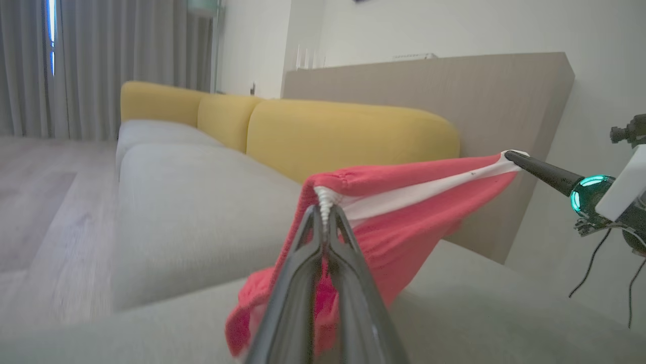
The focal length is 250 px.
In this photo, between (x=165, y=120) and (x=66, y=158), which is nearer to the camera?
(x=66, y=158)

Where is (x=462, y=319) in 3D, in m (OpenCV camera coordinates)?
(0.178, 0.162, 0.309)

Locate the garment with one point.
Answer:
[404,222]

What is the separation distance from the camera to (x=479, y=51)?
0.999 metres

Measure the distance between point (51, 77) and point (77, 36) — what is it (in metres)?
0.477

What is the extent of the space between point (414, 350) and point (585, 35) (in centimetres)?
113.3

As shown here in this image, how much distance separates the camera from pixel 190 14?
2.798m

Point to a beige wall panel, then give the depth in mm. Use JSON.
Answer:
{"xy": [453, 95], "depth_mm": 856}

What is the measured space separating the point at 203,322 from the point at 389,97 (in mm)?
1068

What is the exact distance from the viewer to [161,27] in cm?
266.9

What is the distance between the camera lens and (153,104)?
7.085 ft

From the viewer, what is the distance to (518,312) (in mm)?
349

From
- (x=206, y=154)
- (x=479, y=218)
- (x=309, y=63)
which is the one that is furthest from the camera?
(x=309, y=63)

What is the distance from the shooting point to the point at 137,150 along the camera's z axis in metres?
1.056

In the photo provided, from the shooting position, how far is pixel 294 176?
107.2 cm

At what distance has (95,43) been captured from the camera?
7.777 feet

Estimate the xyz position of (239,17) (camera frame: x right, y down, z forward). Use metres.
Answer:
(-0.799, -1.675, 2.304)

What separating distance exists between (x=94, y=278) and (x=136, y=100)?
6.298 ft

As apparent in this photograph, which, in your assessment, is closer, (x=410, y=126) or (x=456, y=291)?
(x=456, y=291)
